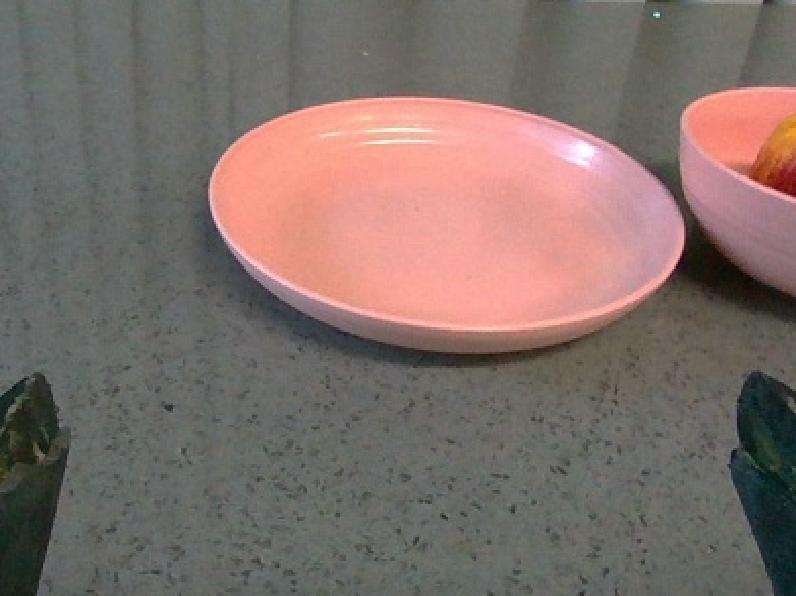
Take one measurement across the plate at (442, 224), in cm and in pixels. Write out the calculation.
Physical span: about 18.6 cm
Edges: (216, 224), (683, 224)
Apparent span = 683 - 216 = 467 px
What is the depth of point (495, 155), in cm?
41.0
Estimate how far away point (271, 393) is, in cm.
27.5
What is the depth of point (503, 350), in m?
0.28
